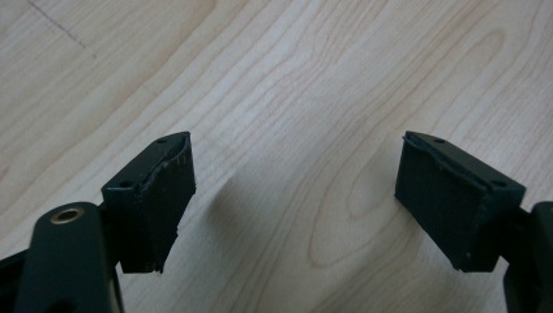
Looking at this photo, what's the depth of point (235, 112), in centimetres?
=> Approximately 12.3cm.
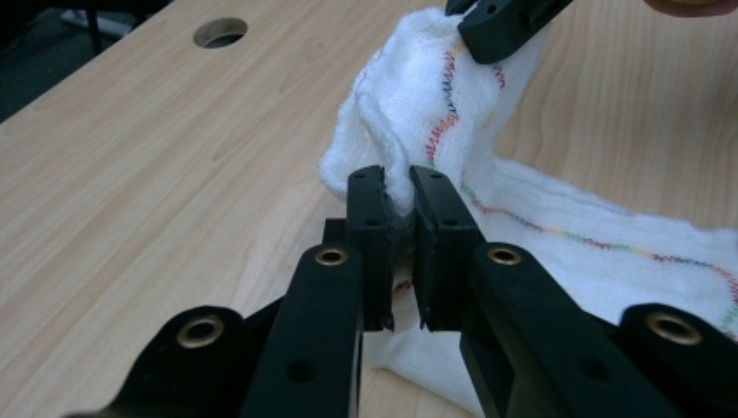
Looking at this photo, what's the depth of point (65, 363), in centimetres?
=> Approximately 18.3cm.
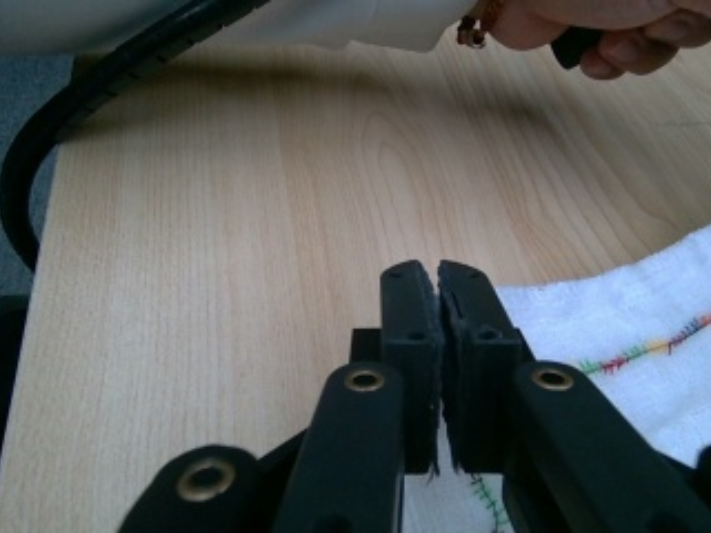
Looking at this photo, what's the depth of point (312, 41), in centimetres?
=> Approximately 20.8cm.
